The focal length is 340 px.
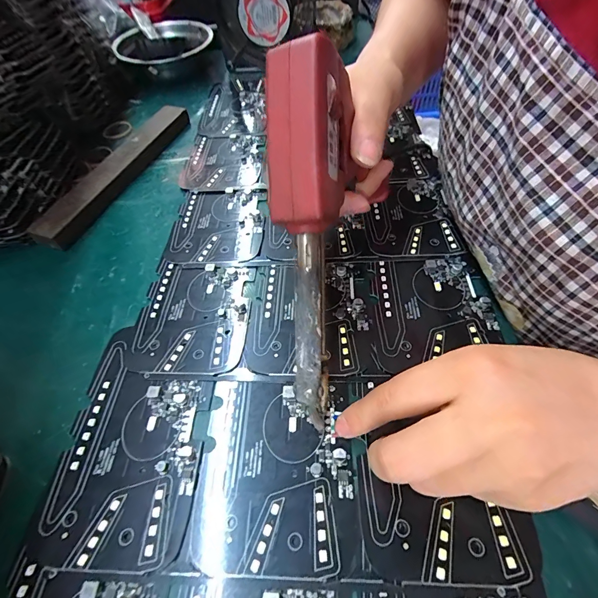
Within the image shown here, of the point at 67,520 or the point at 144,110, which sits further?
the point at 144,110

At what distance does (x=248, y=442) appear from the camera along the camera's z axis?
18.2 centimetres

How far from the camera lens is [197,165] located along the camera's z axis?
333mm

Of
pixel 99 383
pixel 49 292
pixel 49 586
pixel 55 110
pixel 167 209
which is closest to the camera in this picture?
pixel 49 586

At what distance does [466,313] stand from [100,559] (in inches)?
9.27

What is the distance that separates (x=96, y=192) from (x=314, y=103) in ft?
0.800

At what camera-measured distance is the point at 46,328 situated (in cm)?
23.5

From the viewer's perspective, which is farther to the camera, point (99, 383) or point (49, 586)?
point (99, 383)

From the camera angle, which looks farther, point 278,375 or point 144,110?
point 144,110

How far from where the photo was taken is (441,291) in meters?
0.229

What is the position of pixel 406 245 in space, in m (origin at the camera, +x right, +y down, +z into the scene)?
(0.080, -0.040, 0.251)

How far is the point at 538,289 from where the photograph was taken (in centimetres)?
17.6

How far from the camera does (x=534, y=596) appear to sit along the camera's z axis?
0.455 feet

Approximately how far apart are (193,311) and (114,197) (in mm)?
161

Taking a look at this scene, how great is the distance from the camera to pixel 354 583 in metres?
0.145

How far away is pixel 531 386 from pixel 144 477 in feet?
0.604

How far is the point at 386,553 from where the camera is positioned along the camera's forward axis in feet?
0.492

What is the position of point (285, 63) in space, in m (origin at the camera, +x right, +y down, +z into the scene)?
(-0.006, -0.102, 0.146)

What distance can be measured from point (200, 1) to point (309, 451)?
0.652 m

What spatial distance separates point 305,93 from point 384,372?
15.0cm

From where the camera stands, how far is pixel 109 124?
387 mm

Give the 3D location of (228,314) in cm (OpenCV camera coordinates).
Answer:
(-4.8, 1.0, 22.9)

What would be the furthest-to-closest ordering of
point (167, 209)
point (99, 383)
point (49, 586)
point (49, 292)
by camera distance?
point (167, 209), point (49, 292), point (99, 383), point (49, 586)
